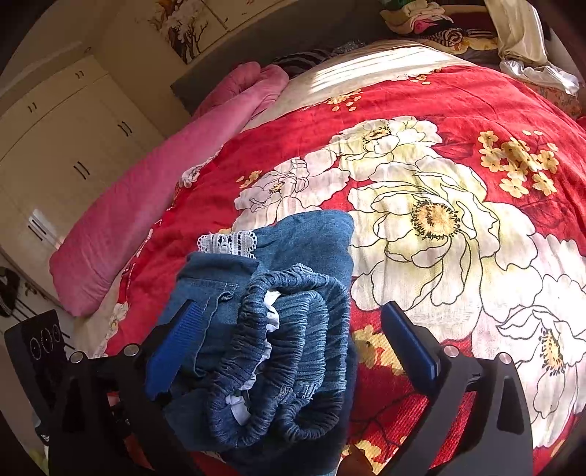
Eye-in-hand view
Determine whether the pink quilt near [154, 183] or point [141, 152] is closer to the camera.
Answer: pink quilt near [154, 183]
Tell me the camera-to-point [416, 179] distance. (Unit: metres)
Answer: 0.183
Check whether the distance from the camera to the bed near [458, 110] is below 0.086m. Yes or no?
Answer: no
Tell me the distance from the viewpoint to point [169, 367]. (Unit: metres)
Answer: 0.071
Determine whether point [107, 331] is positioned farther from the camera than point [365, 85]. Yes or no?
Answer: no
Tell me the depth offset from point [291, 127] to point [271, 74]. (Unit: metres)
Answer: 0.675
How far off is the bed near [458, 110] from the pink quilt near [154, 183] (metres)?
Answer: 0.737
